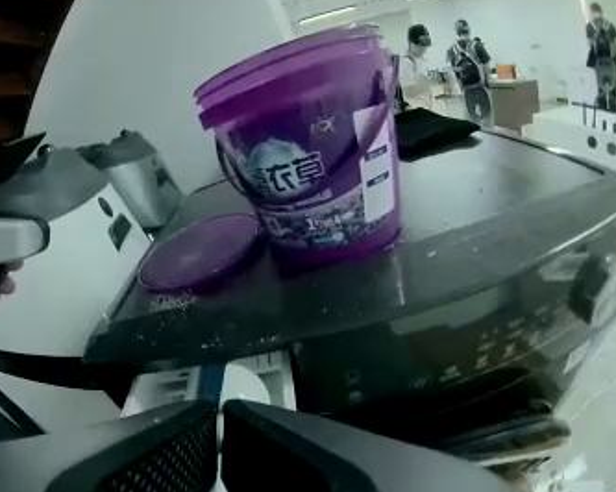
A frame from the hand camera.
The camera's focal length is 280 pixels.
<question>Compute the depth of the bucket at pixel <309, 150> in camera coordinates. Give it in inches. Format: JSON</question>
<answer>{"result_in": 7.4}</answer>
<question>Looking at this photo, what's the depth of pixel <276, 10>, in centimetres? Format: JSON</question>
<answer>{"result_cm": 130.2}</answer>
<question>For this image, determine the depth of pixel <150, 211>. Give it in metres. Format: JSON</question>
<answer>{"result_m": 0.985}</answer>
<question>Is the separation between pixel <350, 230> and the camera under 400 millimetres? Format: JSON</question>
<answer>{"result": true}</answer>
